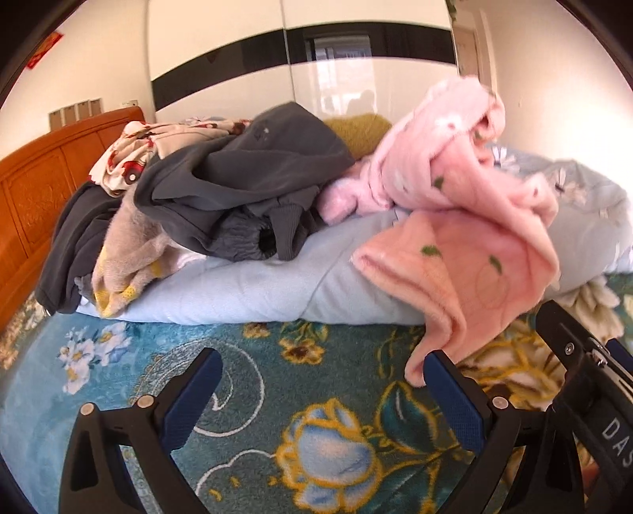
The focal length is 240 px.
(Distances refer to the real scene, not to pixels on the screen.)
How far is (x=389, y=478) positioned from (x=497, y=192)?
22.5 centimetres

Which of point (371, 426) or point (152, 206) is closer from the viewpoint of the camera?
point (371, 426)

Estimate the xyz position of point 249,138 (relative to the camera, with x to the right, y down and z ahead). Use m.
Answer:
(-0.084, -0.161, 0.241)

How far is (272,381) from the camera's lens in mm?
185

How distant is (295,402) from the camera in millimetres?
168

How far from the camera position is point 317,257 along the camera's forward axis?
22.8 cm

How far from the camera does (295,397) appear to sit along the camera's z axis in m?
0.172

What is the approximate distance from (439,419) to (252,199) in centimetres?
24.0

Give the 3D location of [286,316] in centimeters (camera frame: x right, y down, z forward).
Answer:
(-3.2, 3.7, 21.9)

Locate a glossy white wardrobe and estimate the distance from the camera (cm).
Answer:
(301,91), 115.9 cm

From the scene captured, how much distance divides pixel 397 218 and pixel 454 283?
0.349 ft

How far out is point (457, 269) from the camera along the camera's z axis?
7.39 inches

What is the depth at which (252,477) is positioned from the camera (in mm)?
119

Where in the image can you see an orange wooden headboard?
(44, 190)

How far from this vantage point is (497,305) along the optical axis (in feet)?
0.570

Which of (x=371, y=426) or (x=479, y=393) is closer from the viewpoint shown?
(x=479, y=393)

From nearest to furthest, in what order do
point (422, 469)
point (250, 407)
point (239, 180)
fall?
point (422, 469)
point (250, 407)
point (239, 180)

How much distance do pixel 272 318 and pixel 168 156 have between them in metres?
0.215

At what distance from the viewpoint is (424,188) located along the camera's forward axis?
196 mm
